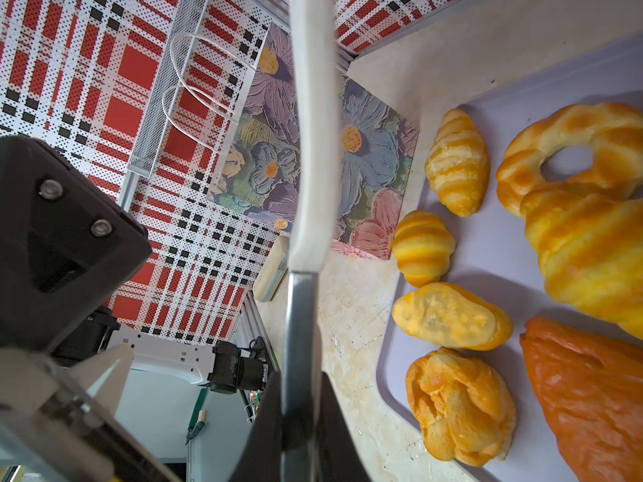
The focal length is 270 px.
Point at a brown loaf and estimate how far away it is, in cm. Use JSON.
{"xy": [456, 164], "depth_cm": 30.8}
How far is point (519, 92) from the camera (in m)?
0.307
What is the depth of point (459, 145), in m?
0.309
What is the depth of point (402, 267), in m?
0.332
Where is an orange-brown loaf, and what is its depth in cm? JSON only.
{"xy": [461, 404], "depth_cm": 22.5}
